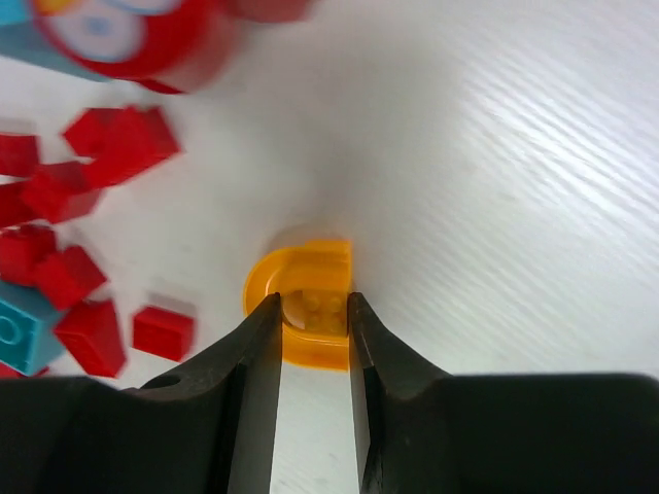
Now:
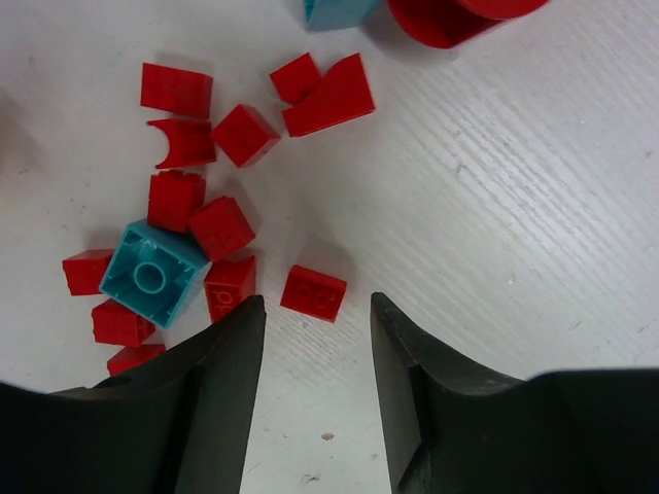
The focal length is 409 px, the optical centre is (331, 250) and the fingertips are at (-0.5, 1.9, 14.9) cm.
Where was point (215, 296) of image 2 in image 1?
[71, 342]
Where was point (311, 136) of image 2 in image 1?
[132, 183]
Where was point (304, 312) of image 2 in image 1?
[154, 351]
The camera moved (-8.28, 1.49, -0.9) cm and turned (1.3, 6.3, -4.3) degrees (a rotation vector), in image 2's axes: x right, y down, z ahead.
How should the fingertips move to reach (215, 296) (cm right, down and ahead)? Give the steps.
Same point in image 1: (71, 342)
Lens distortion: small
Corrected for the turn = (71, 342) rotated by (-1.3, -6.3, 4.3) degrees = (-6, 337)
Shift in x = -6 − 215 = -221 px
Pixels from centre = -6 − 331 = -337 px
Depth = (focal length × move right − pixels from centre × move ahead) ÷ shift = (409 × (-8.28) − (-337) × (-0.9)) ÷ (-221) = (-3386.52 − 303.3) ÷ (-221) = -3689.82 ÷ (-221) = 16.7 cm
Right of the camera = (x − centre x) × depth ÷ focal length = (215 − 331) × 16.7 ÷ 409 = -4.7 cm
Down from the camera = (y − centre y) × depth ÷ focal length = (296 − 250) × 16.7 ÷ 409 = 1.9 cm
Offset = (right, down, depth) − fingertips = (-4.7, 1.9, 16.7) − (-0.5, 1.9, 14.9) = (-4.2, 0.0, 1.8) cm
If I closed now, would that point be between the fingertips? maybe
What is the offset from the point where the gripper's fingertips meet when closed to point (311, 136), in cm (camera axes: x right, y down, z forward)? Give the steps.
Same point in image 1: (132, 183)
Lens distortion: small
Corrected for the turn = (132, 183) rotated by (-1.3, -6.3, 4.3) degrees = (80, 171)
Shift in x = 80 − 311 = -231 px
Pixels from centre = 80 − 331 = -251 px
Depth = (focal length × move right − pixels from centre × move ahead) ÷ shift = (409 × (-8.28) − (-251) × (-0.9)) ÷ (-231) = (-3386.52 − 225.9) ÷ (-231) = -3612.42 ÷ (-231) = 15.6 cm
Right of the camera = (x − centre x) × depth ÷ focal length = (311 − 331) × 15.6 ÷ 409 = -0.8 cm
Down from the camera = (y − centre y) × depth ÷ focal length = (136 − 250) × 15.6 ÷ 409 = -4.3 cm
Offset = (right, down, depth) − fingertips = (-0.8, -4.3, 15.6) − (-0.5, 1.9, 14.9) = (-0.3, -6.2, 0.7) cm
If I closed now, would that point be between the fingertips? no
